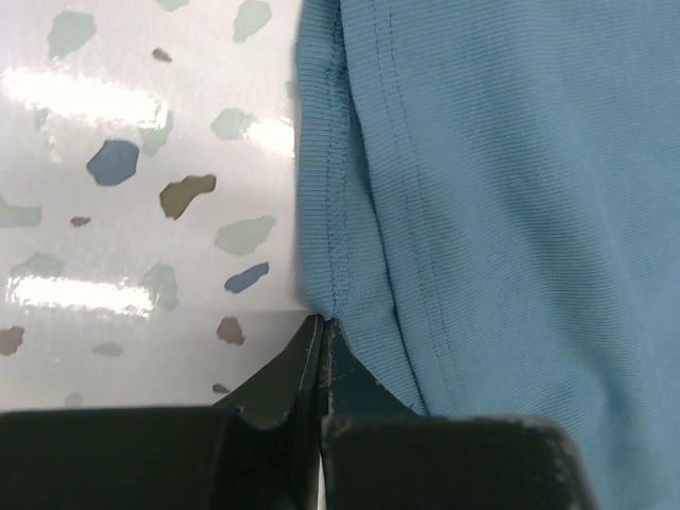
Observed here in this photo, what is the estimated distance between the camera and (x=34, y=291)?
125 mm

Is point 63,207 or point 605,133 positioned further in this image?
point 605,133

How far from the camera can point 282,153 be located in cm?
13.7

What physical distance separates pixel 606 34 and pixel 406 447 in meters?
0.186

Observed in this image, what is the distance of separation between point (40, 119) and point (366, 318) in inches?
4.64

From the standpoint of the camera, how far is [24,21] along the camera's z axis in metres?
0.112

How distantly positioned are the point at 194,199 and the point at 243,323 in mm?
45

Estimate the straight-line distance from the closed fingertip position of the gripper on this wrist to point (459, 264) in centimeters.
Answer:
5.4

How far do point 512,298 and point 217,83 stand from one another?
134mm

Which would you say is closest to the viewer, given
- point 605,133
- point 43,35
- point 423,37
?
point 43,35

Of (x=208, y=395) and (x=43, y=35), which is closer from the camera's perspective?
(x=43, y=35)

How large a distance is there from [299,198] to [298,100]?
0.032 metres

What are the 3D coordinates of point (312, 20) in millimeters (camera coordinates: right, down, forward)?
(-11, -75, 130)

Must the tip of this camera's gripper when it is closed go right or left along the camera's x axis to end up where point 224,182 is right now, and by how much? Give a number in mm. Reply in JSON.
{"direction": "left", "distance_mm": 31}

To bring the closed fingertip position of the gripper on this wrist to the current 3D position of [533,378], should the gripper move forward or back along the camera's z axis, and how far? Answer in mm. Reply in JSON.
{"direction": "forward", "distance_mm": 27}

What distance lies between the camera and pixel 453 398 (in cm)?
16.2

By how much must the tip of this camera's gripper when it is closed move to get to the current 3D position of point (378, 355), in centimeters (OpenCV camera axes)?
(2.0, 1.2, 0.6)

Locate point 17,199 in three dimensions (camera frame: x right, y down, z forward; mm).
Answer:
(-96, -17, 120)

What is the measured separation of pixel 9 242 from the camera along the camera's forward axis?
0.397ft

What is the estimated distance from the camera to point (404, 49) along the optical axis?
13.8cm

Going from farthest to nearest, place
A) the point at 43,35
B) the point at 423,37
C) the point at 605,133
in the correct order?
1. the point at 605,133
2. the point at 423,37
3. the point at 43,35

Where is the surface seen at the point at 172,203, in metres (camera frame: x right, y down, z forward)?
(-0.055, -0.017, 0.131)

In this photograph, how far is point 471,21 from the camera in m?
0.138

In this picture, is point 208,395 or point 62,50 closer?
point 62,50

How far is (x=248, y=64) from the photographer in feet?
0.424

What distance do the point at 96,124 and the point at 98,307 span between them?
0.056 meters

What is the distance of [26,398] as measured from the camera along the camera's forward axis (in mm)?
130
